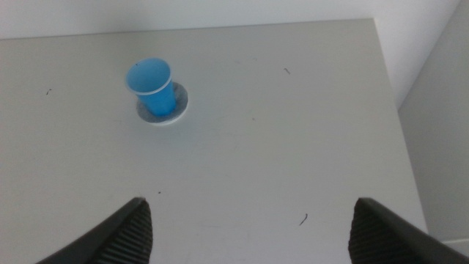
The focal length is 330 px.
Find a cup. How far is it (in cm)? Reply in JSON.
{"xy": [149, 79], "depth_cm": 51.0}
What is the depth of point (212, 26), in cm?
65.5
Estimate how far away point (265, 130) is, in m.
0.526
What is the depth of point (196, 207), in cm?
47.1
